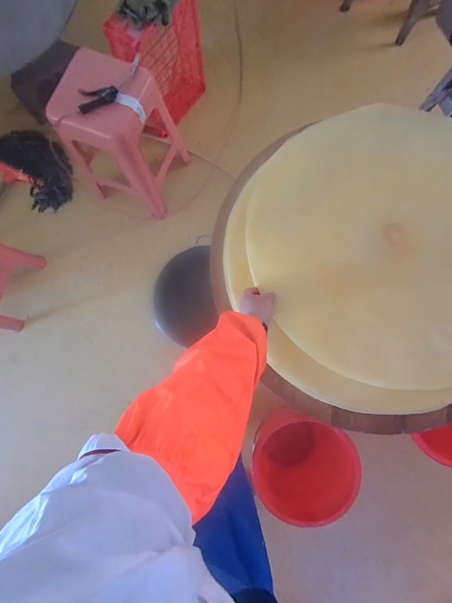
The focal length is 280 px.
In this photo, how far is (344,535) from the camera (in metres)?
1.039

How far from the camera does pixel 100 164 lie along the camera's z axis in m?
1.147

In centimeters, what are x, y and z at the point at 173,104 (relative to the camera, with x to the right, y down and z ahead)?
(-23.5, -88.9, 126.4)

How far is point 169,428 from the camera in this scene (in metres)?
0.247

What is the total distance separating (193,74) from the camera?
1274mm

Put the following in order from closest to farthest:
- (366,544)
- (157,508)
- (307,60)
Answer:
(157,508), (366,544), (307,60)

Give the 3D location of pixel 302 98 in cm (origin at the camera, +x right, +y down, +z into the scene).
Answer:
(39.5, -104.0, 142.7)

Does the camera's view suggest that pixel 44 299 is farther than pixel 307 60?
No

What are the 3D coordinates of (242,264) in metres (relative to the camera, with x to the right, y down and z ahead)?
(0.039, -0.084, 0.636)

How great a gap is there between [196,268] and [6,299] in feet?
2.448

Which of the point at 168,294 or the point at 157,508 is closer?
the point at 157,508

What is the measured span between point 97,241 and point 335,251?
1.017m

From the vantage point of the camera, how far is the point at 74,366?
4.156ft

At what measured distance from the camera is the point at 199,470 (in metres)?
0.230

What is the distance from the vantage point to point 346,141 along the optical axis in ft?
2.163

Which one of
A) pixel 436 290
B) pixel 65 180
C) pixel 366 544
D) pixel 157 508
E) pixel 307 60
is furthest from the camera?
pixel 307 60

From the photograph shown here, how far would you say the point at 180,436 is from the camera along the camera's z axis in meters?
0.241

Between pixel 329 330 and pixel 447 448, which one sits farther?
pixel 447 448

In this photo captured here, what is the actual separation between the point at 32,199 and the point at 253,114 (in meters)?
1.108

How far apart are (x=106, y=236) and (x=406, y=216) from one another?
3.688ft

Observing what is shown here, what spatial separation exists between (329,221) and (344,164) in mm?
147

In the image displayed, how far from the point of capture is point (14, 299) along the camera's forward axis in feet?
3.555

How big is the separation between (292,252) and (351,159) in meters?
0.268
